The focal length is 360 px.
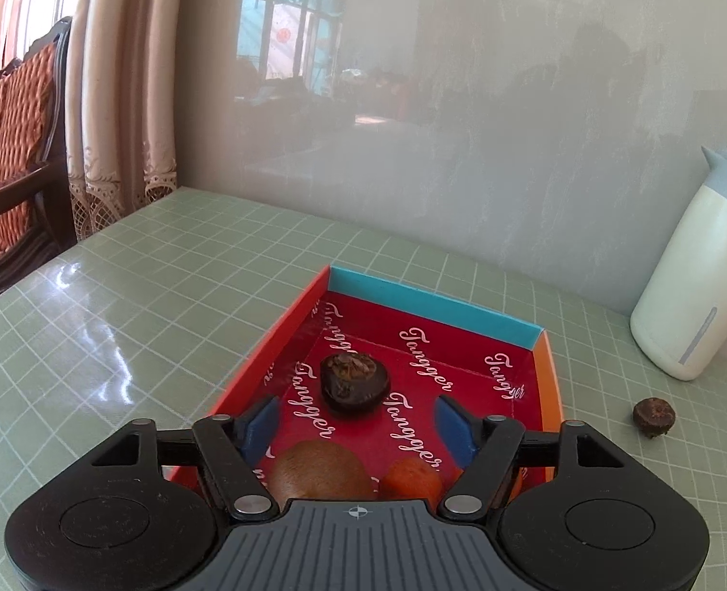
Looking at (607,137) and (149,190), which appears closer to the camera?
(607,137)

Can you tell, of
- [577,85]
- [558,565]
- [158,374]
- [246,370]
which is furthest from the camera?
[577,85]

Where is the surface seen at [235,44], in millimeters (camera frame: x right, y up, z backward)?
(-189, 381, -419)

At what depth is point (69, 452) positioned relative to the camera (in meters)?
0.147

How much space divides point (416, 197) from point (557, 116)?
0.212 meters

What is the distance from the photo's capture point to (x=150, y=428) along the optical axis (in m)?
0.080

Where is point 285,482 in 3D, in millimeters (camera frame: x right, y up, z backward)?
(-30, -71, -122)

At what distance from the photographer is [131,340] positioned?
23.4 centimetres

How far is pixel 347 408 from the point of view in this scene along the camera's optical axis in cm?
20.3

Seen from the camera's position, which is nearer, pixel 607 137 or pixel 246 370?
pixel 246 370

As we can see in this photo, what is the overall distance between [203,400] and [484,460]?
0.617ft

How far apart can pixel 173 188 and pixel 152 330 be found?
0.384 meters

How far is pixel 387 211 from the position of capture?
1.556 ft

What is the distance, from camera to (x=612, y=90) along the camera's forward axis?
0.959 feet

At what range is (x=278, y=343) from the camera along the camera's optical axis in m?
0.195

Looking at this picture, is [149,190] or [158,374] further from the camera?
[149,190]

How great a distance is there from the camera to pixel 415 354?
26.9cm

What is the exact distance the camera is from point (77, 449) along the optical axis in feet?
0.495

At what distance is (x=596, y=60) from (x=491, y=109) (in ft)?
0.509

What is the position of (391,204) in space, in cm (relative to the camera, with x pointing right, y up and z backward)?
(3.8, 12.1, -46.7)

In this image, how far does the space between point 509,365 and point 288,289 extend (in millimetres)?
200

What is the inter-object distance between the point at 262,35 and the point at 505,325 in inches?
19.38

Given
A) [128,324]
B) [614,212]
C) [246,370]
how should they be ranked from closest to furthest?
[246,370] → [128,324] → [614,212]
